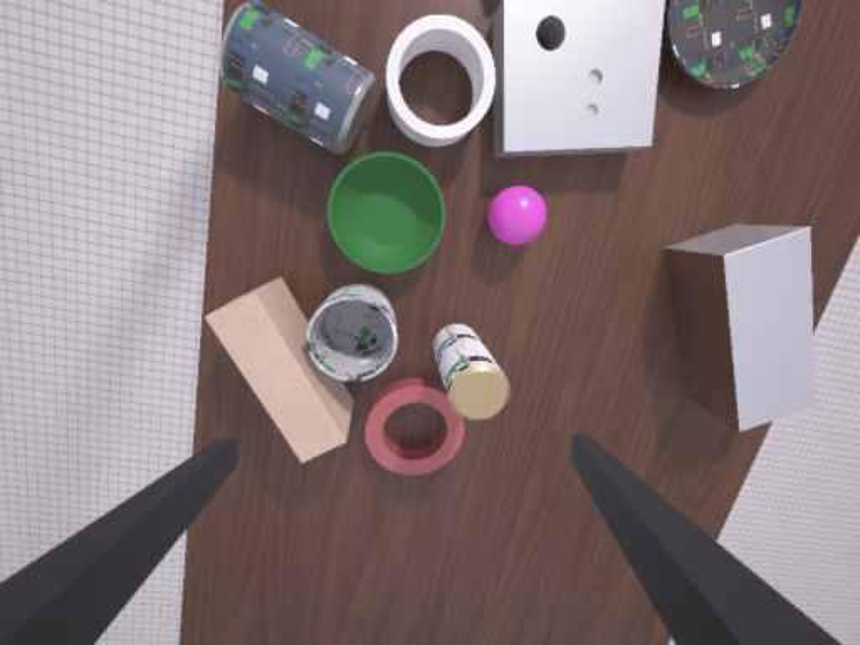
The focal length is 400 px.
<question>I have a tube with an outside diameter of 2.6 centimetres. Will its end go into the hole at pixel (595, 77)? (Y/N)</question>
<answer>N</answer>
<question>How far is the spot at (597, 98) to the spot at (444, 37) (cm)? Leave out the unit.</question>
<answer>15.1</answer>
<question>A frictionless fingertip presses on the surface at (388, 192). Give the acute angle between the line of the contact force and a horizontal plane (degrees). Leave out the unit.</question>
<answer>89</answer>
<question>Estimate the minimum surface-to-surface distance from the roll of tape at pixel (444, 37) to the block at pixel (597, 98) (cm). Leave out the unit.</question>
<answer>1.1</answer>
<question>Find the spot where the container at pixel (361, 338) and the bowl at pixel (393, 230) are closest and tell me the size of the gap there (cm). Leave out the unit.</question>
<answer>2.0</answer>
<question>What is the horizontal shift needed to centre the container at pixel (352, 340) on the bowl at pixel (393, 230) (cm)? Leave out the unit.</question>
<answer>11.8</answer>
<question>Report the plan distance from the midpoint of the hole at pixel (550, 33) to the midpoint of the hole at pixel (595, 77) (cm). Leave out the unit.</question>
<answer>5.6</answer>
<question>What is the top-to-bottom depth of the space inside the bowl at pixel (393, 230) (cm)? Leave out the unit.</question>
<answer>3.0</answer>
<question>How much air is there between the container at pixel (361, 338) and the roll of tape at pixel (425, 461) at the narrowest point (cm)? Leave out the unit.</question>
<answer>4.7</answer>
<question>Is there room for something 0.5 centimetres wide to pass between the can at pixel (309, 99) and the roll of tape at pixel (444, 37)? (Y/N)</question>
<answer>Y</answer>
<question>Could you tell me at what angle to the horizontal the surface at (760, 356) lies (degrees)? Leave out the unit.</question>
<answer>0</answer>
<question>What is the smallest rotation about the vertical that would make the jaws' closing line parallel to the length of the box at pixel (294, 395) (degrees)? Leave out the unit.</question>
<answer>66</answer>
